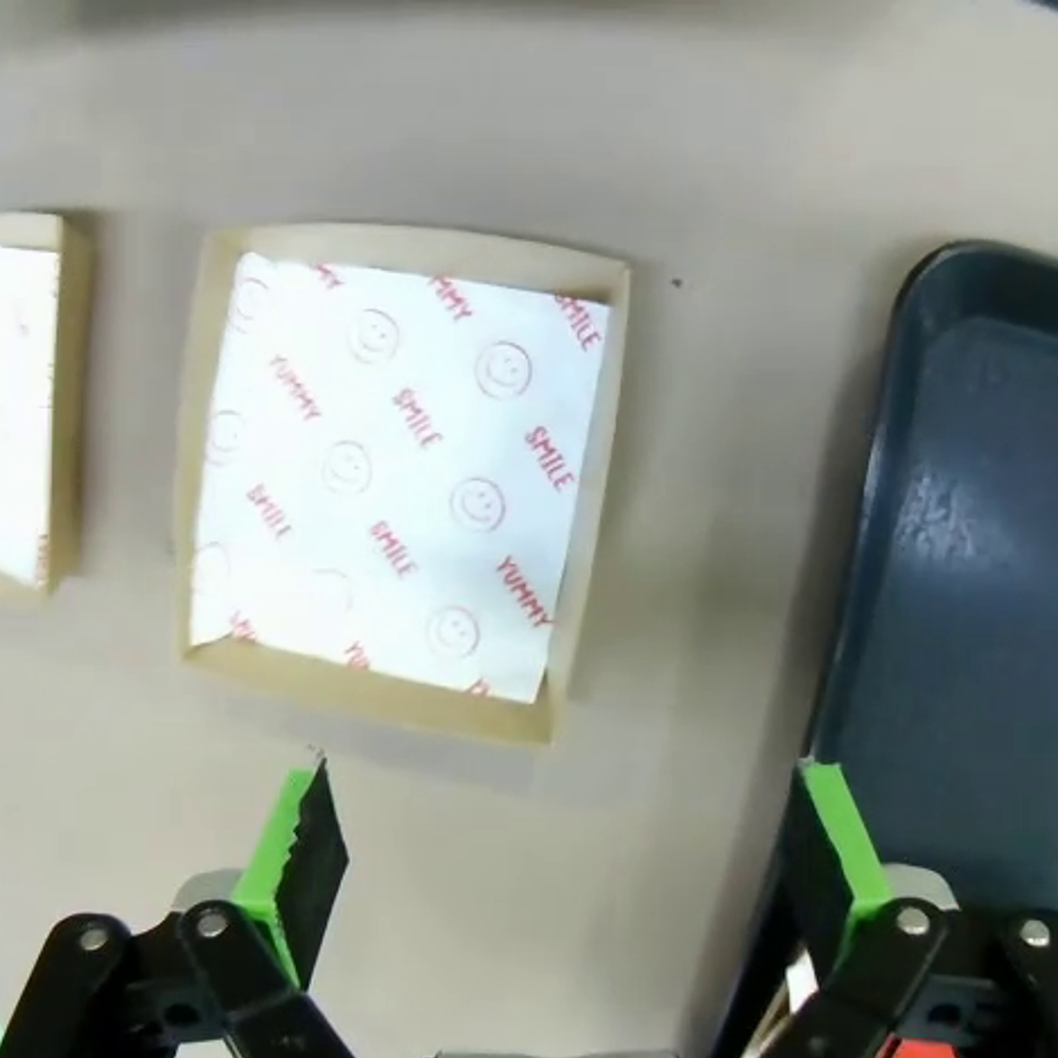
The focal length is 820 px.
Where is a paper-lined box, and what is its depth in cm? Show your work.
Location: (398, 474)
Edge pixels: (355, 711), (423, 228)
Size in the image = √((423 - 355)² + (711 - 228)²) = 488 px
Real size ≈ 15.7 cm
Depth = focal length × real size / size in the image = 820 × 15.7 / 488 = 26.4 cm
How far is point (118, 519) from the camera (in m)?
0.283
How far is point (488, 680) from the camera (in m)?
0.272
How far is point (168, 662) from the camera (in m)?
0.292
